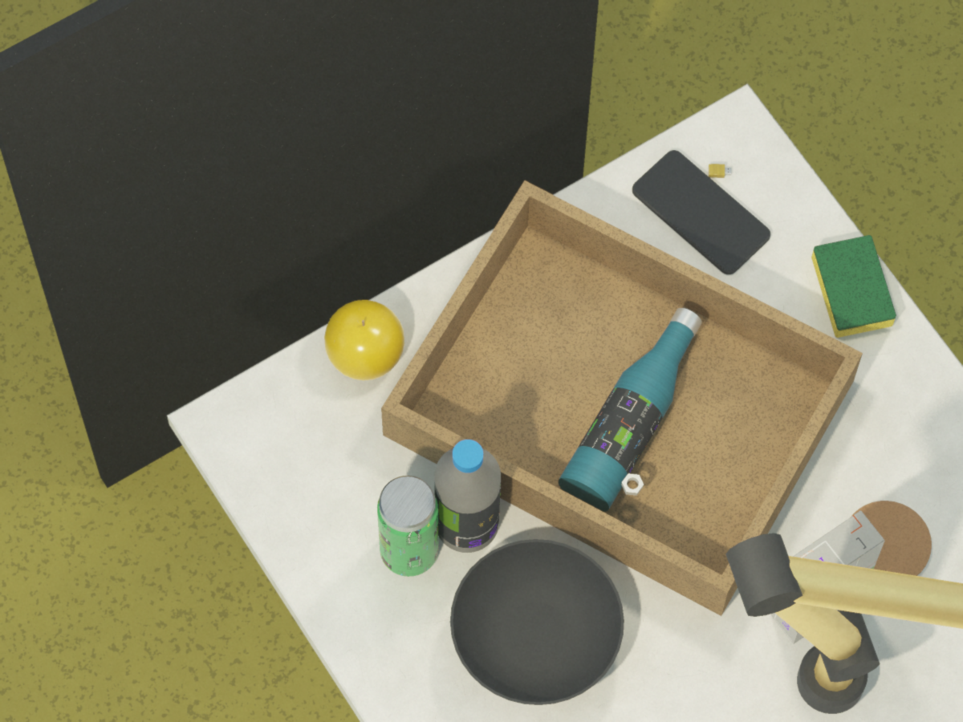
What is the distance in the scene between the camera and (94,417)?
12.356 ft

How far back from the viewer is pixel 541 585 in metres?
3.024

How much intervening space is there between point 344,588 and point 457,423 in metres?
0.215

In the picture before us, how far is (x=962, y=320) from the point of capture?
4.091 metres

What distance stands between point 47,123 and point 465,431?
0.540 meters

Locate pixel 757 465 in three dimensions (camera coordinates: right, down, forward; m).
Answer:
(0.287, 0.109, 3.086)

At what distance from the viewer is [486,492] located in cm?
292.1

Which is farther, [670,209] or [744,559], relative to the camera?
[670,209]

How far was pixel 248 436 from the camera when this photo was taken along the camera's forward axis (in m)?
3.097

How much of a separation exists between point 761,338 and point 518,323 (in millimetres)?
258

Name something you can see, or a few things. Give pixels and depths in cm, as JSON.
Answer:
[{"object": "sponge", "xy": [853, 285], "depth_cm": 314.4}, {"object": "nut", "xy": [632, 478], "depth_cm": 303.4}]

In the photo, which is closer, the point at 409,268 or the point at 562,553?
the point at 562,553

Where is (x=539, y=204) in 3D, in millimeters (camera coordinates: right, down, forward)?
(61, -166, 3131)

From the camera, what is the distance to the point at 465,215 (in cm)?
391.2

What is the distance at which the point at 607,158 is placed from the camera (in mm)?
4186

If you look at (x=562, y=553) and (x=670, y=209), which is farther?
(x=670, y=209)

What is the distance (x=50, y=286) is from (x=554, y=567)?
744 mm

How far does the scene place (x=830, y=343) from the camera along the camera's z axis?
3.063 m
